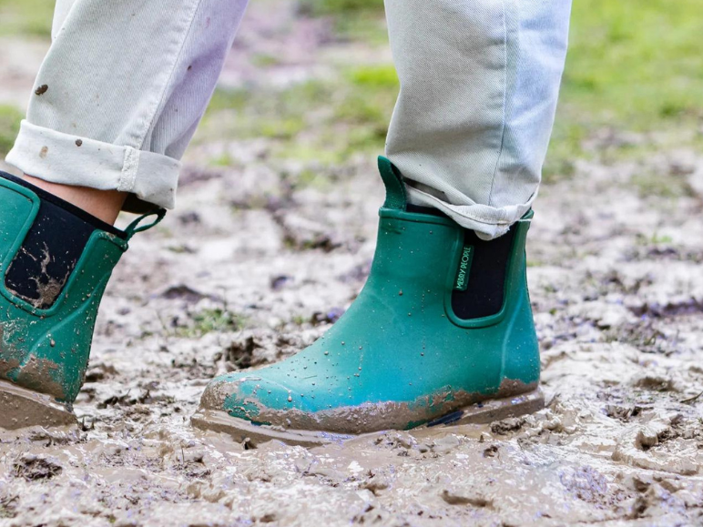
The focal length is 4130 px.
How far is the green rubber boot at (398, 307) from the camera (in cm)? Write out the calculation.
Endpoints: (199, 401), (542, 399)
Real span ≈ 27.4 cm
Apparent span = √((542 - 199)² + (401 - 399)²) = 343 px
Distance = focal length · real span / apparent span = 4130 · 27.4 / 343 = 329.9 cm
